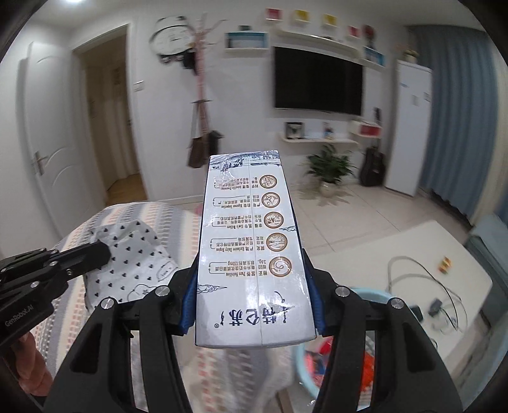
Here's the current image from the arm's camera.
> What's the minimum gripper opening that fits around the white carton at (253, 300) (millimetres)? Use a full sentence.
In reality, the white carton at (253, 300) is 50 millimeters wide.
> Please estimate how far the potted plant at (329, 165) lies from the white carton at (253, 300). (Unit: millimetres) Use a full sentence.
The straight-line distance between the potted plant at (329, 165) and the white carton at (253, 300) is 1950 millimeters.
